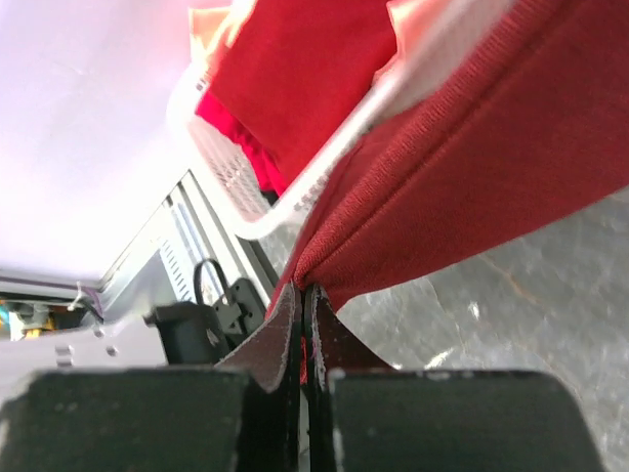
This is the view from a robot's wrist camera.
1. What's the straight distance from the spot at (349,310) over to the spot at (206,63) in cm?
32.7
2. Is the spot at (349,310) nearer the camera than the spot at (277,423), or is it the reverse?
spot at (277,423)
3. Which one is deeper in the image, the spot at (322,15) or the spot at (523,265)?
spot at (322,15)
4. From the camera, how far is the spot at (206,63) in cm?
46.7
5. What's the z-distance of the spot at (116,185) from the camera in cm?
56.1
